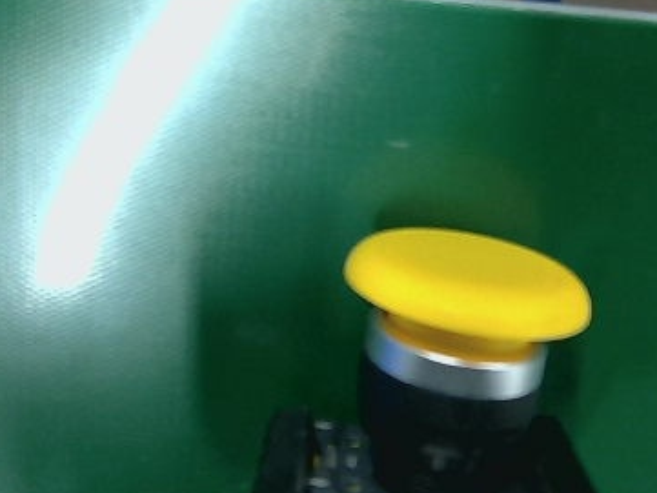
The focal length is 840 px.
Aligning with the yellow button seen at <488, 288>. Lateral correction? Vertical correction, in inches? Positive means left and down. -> -0.3, -1.5
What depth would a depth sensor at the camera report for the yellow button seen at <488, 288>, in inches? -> 5.4
